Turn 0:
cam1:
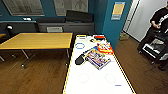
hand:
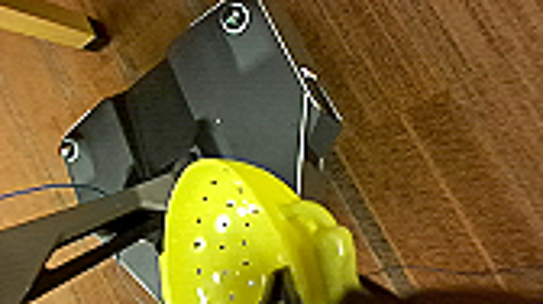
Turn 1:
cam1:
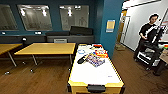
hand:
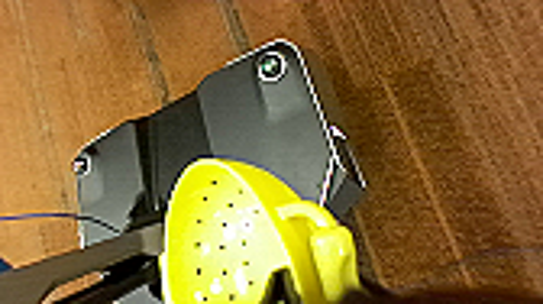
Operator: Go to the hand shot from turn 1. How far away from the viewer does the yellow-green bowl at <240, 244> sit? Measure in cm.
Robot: About 18.6 centimeters from the camera.
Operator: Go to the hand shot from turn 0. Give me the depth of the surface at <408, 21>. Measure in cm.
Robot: 69.3 centimeters or so.
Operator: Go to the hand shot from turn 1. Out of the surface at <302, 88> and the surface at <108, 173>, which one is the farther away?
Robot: It would be the surface at <108, 173>.
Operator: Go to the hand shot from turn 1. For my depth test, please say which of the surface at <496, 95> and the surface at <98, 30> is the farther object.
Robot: The surface at <98, 30> is the farther one.
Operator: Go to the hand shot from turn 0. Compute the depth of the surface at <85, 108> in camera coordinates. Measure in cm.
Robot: Around 107.7 centimeters.
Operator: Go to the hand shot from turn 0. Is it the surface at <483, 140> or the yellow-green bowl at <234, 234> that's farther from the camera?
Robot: The surface at <483, 140> is farther.
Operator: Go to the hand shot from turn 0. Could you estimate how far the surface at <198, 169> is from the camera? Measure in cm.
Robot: It's 18.5 centimeters away.
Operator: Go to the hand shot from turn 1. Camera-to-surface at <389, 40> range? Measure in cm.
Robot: 71.5 centimeters.
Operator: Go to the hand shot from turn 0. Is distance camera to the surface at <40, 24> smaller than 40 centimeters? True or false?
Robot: false
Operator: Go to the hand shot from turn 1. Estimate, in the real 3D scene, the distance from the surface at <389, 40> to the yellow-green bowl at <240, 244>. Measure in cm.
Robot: 69.8 centimeters or so.
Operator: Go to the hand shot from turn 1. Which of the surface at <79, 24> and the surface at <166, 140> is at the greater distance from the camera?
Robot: The surface at <79, 24> is the more distant one.
